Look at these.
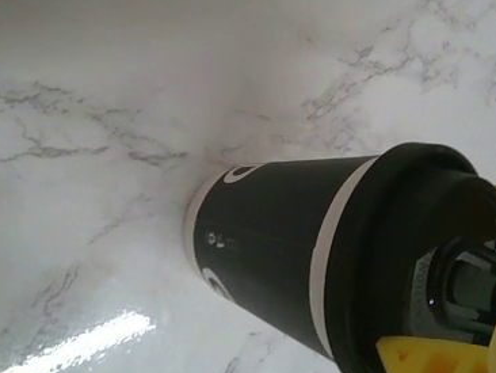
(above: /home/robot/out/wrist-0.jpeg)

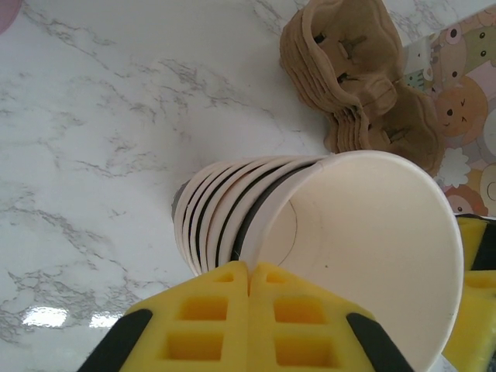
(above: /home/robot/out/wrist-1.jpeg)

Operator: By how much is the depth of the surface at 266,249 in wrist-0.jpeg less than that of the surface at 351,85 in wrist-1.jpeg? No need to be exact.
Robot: 11 cm
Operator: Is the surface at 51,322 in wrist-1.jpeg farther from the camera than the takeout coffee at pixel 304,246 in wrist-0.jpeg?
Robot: yep
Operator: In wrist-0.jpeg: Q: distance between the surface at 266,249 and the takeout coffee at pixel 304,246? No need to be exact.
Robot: around 2 cm
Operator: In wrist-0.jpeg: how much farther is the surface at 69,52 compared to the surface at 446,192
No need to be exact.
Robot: around 5 cm
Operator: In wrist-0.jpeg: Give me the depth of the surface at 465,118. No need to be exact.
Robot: around 40 cm
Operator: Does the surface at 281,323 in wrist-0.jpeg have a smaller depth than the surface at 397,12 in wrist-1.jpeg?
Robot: yep
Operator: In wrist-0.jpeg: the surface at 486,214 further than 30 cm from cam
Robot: nope
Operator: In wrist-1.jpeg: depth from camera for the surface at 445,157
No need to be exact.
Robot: around 35 cm
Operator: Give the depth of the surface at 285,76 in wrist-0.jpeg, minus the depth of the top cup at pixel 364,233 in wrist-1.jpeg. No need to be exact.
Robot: 14 cm
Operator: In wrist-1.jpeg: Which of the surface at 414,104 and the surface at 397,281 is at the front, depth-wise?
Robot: the surface at 397,281
